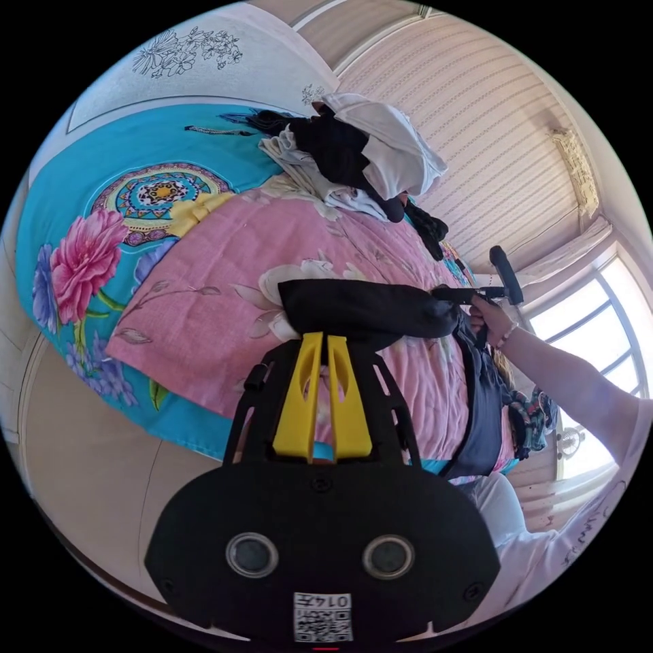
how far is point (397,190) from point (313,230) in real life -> I get 17.1 centimeters.
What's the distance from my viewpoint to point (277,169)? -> That's 31.1 centimeters.
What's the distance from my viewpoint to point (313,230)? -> 23.2 centimeters from the camera.
